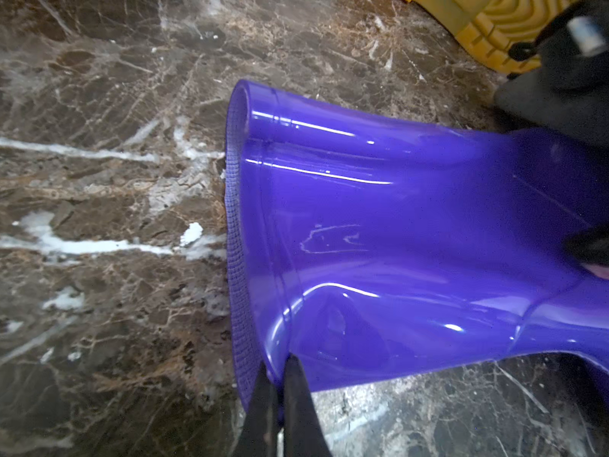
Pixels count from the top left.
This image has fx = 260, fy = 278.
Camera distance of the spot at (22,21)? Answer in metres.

0.112 metres from the camera.

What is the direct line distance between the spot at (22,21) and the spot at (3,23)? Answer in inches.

About 0.3 inches.

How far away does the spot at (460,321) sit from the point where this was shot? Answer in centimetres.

Around 11.8 centimetres.

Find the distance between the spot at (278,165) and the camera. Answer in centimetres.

It's about 13.3 centimetres away.

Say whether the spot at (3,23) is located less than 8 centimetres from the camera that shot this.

No

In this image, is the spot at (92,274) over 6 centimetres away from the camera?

Yes

